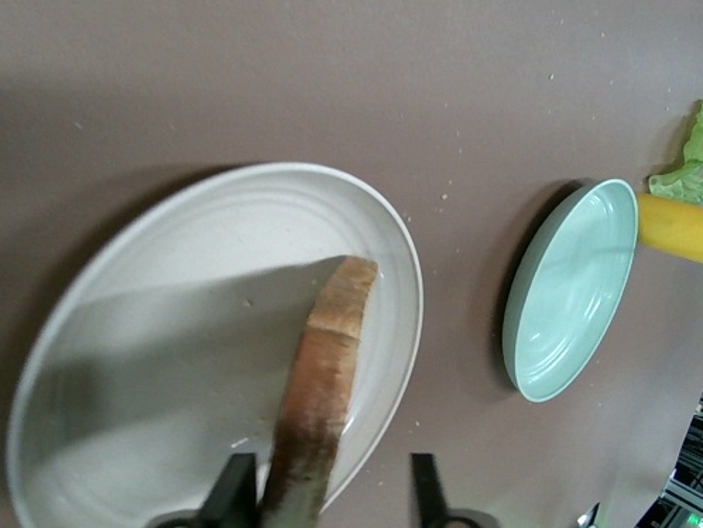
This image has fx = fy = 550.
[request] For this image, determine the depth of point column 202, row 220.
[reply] ~0.215 metres.
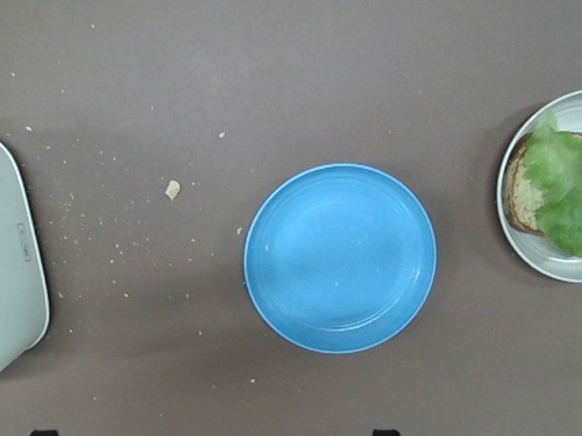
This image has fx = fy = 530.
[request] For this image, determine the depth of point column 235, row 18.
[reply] ~0.531 metres.
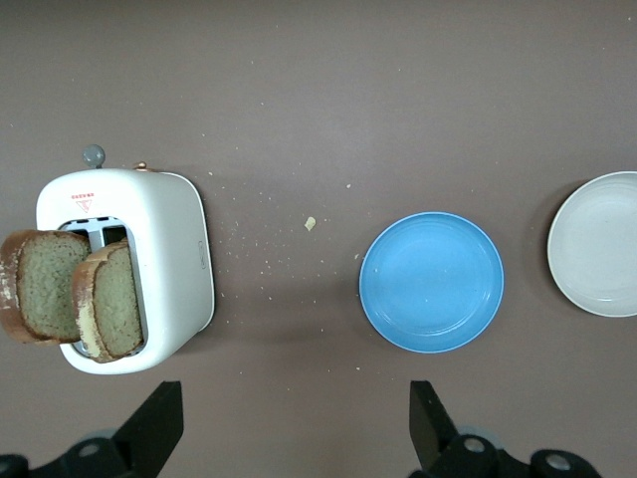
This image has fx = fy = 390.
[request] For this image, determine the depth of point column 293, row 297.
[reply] ~0.565 metres.
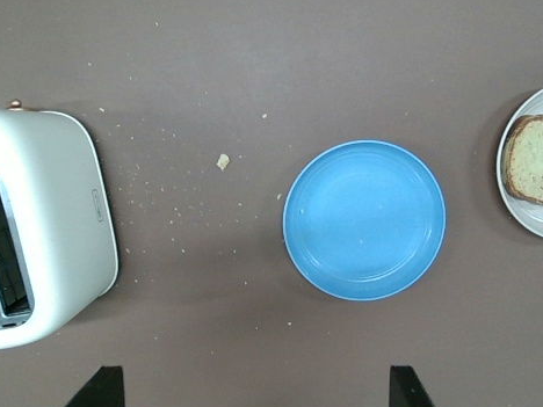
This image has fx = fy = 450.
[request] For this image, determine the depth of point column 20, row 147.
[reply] ~0.405 metres.
